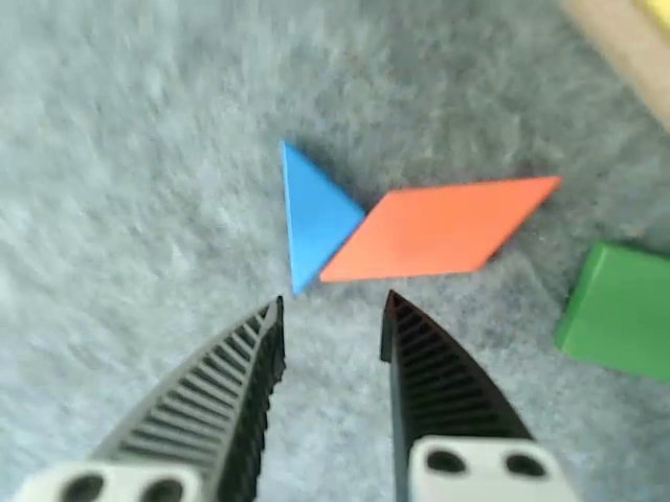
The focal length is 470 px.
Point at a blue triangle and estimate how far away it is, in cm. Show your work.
Pixel: (313, 214)
Edge pixels: (286, 216), (363, 211)
Size in the image = √((363 − 286)² + (216 − 211)²) = 77 px
Real size ≈ 2.3 cm
Depth = focal length × real size / size in the image = 470 × 2.3 / 77 = 14.0 cm
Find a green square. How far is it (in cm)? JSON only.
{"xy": [624, 315], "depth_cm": 13.8}
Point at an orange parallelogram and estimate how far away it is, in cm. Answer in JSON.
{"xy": [440, 227], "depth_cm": 13.7}
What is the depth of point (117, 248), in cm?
16.2
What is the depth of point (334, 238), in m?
0.144
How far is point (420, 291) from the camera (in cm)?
15.4
